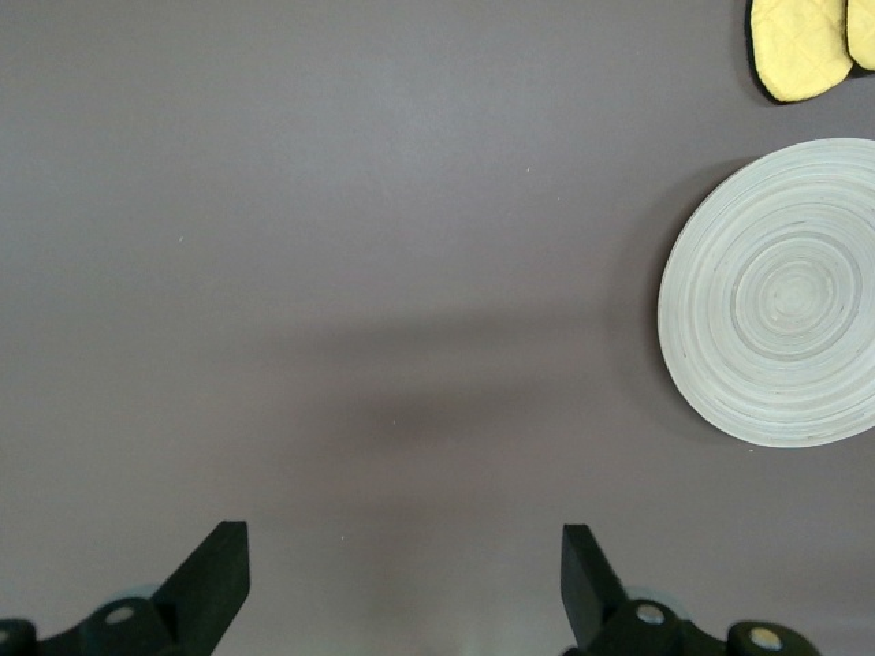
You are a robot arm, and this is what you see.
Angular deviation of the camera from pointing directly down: 12°
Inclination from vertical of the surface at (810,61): 85°
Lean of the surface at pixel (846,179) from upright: 86°
